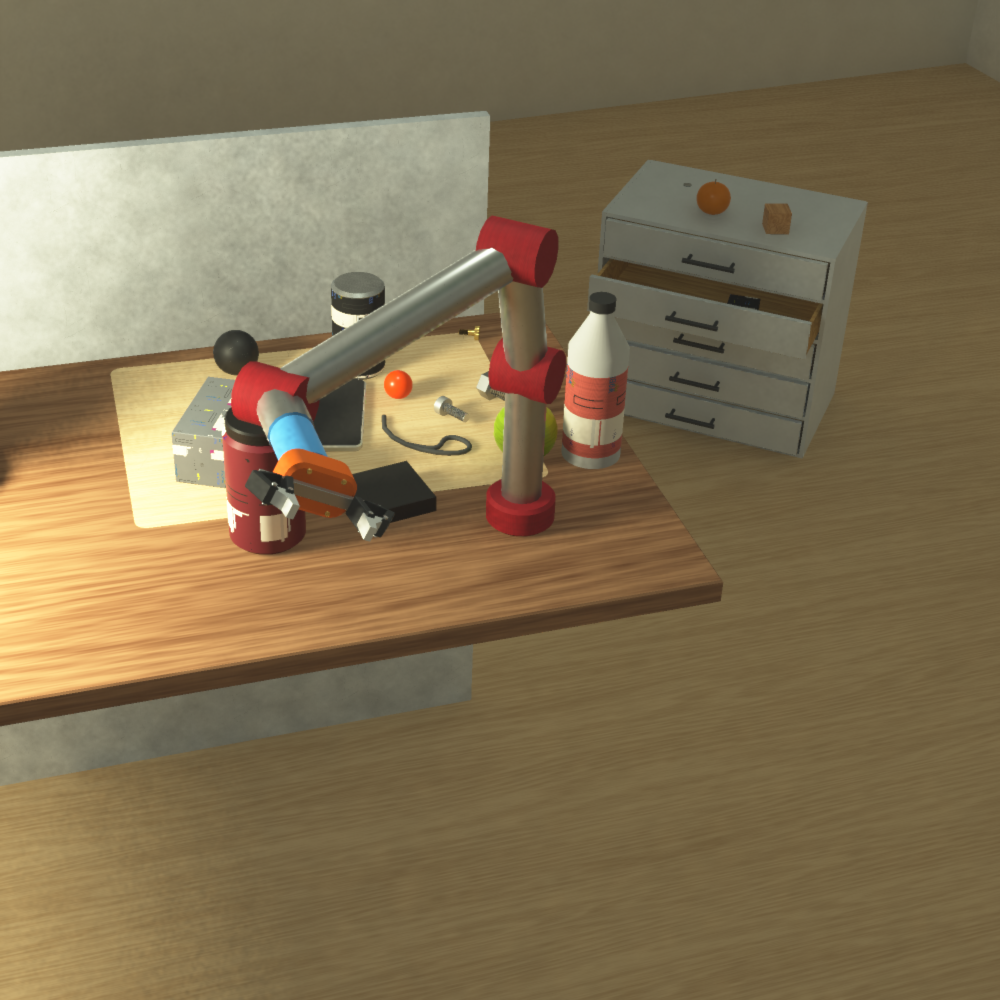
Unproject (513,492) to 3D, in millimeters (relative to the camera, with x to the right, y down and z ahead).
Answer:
(15, -8, 1786)

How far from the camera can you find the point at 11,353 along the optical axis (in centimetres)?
233.5

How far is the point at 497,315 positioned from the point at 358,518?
2.787 ft

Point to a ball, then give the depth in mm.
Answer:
(398, 384), 2008 mm

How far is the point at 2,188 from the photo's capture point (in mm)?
2198

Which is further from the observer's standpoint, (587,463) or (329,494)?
(587,463)

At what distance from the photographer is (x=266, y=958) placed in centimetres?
249.0

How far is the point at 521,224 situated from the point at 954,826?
1.62 meters

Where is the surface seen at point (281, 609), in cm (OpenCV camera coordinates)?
(-22.4, 11.2, 168.4)

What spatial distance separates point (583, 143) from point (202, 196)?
3016 mm

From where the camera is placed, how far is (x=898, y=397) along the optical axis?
3.93 metres

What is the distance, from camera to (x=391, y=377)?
6.599ft

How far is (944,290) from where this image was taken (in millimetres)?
4399

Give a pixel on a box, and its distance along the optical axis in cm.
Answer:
[396,490], 183.1 cm

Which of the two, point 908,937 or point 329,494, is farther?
point 908,937

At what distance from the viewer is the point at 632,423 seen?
3.79 metres

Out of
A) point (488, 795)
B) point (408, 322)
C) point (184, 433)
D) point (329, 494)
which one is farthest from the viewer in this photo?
point (488, 795)

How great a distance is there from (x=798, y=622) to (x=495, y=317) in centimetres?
125.1

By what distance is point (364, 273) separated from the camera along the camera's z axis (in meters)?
2.04
